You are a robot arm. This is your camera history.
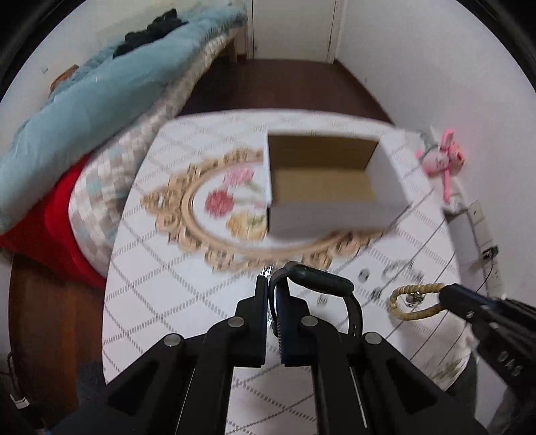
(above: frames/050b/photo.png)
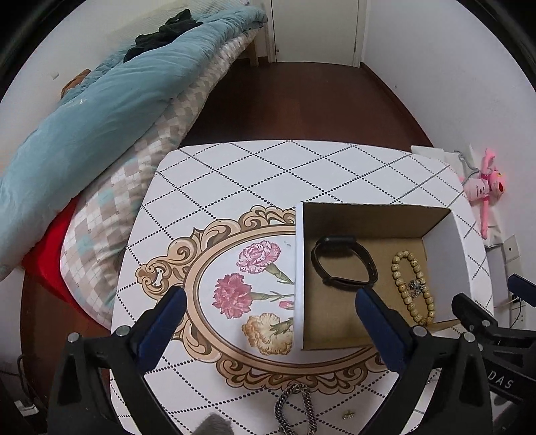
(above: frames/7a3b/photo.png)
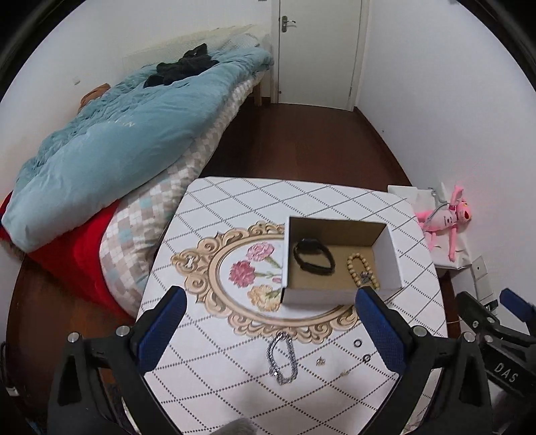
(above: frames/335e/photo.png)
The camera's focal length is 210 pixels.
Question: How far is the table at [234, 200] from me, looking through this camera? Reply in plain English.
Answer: It's roughly 430 millimeters from the lens.

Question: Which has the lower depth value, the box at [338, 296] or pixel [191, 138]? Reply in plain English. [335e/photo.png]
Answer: The box at [338, 296] is closer to the camera.

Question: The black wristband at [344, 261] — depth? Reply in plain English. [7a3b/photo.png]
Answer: Approximately 212 millimeters.

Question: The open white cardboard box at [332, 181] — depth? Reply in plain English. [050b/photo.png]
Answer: I'd estimate 300 millimeters.

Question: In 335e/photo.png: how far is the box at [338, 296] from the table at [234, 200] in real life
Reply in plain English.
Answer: They're about 283 millimeters apart.

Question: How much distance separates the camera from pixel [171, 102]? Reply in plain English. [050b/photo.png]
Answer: Around 444 millimeters.

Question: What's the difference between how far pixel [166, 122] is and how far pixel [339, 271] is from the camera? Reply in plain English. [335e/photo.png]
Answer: 92 millimeters farther.

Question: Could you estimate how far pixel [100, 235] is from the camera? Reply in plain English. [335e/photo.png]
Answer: That's 310 millimeters.

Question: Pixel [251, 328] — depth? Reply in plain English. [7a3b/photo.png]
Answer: Its depth is about 190 millimeters.

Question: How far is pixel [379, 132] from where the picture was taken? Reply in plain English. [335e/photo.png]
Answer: 1427 millimeters, roughly.

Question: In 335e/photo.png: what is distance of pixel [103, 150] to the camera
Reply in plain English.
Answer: It's about 308 millimeters away.

